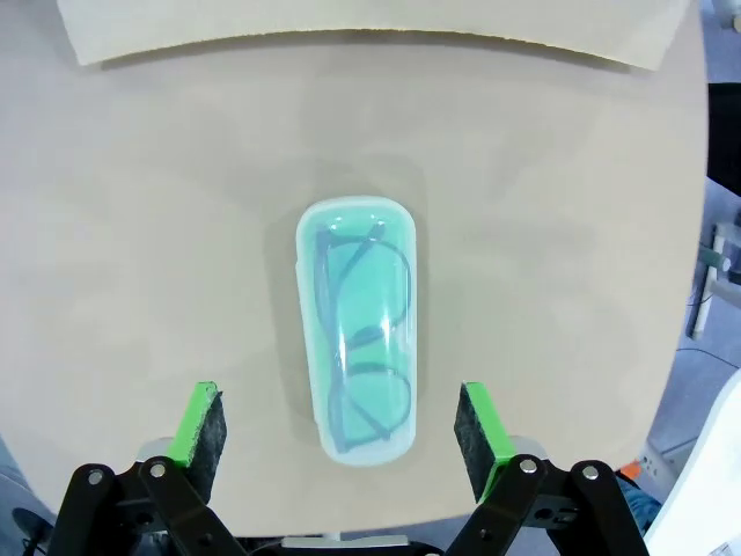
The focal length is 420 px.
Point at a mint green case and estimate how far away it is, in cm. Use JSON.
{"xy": [356, 242], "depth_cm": 20.4}
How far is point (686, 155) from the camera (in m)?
0.23
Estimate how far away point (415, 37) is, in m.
0.19
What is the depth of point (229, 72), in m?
0.19
